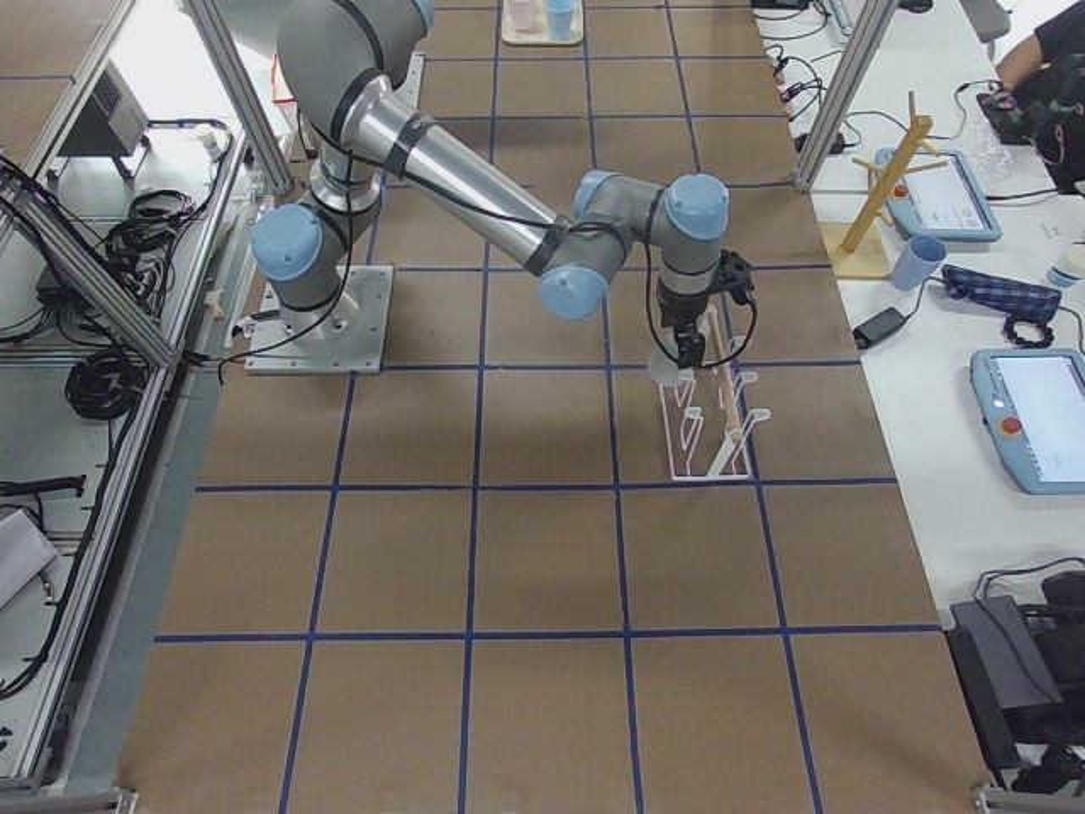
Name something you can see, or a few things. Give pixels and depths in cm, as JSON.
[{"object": "aluminium frame post", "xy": [851, 78], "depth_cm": 116.9}, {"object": "grey control box", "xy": [111, 121], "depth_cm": 219.3}, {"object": "coiled black cable", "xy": [107, 384], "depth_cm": 194.6}, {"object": "wooden mug tree stand", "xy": [860, 248], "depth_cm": 140.0}, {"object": "blue plaid cloth", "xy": [1001, 295], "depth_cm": 130.5}, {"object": "small white blue cup", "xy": [1062, 278], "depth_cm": 132.9}]
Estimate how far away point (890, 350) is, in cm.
128.3
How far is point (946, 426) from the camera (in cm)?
120.1
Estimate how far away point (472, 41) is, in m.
1.70
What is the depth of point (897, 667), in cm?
91.6
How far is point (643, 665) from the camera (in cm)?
92.2
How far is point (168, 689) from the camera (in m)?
0.91
